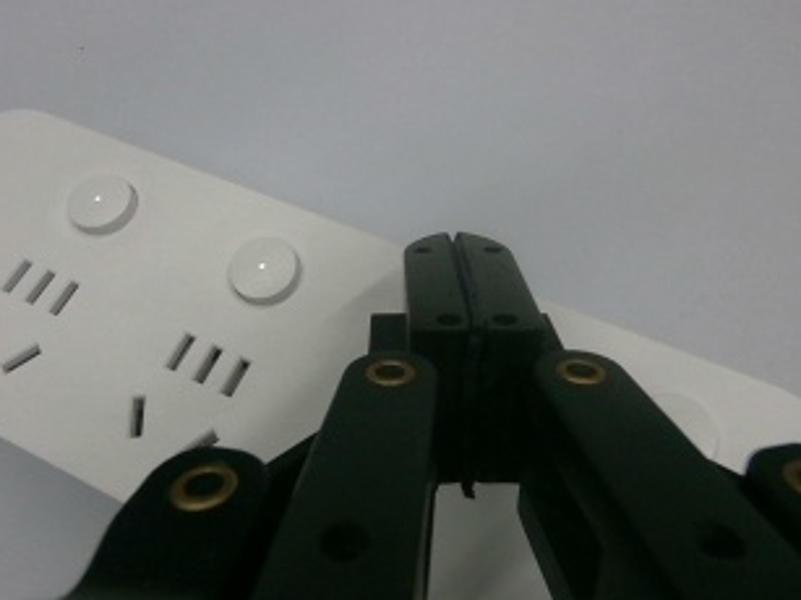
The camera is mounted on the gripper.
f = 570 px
Operator: Sliding a ruler held flat across the picture from its bottom edge upward, which of the round button near (103,199) or the white power strip does the ruler reach first?
Robot: The white power strip.
Operator: If a horizontal line swept up the image from its bottom edge, which would it touch first, the round button near (103,199) or the white power strip?
Robot: The white power strip.
